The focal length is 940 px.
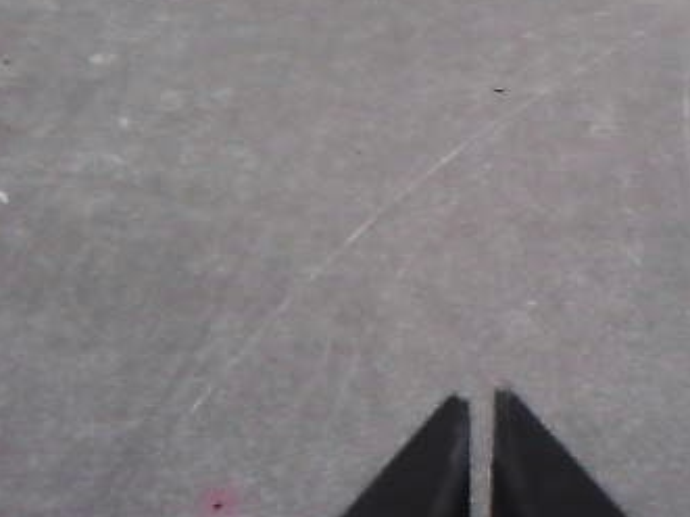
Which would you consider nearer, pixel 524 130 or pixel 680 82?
pixel 524 130

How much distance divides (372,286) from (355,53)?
18.1cm

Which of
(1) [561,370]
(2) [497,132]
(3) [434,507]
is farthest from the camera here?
(2) [497,132]

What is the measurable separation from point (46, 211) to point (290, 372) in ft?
0.395

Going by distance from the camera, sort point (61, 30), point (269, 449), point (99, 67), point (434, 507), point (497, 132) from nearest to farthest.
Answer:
1. point (434, 507)
2. point (269, 449)
3. point (497, 132)
4. point (99, 67)
5. point (61, 30)

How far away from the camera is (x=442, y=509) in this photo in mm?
92

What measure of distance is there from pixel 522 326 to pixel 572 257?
0.044 m

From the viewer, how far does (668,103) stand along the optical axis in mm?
436

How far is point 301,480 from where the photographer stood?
0.261 metres

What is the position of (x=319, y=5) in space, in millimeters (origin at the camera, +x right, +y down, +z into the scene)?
(-14, -137, 509)

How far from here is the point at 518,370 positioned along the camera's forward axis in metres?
0.294

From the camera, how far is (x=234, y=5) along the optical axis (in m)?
0.504

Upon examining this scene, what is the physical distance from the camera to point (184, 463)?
0.872 feet

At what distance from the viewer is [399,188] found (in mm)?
372

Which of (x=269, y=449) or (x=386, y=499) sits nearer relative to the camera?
(x=386, y=499)

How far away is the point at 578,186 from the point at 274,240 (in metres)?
0.127

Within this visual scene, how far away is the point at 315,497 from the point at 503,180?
170 mm

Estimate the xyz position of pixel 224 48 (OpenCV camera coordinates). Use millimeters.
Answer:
(-58, -102, 462)

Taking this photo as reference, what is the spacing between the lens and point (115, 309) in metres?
0.314

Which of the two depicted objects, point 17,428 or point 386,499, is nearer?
point 386,499

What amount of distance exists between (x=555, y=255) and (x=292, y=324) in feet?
0.330

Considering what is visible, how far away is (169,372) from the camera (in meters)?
0.292

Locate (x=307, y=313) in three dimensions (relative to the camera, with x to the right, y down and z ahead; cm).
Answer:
(-1.2, 1.8, 31.3)
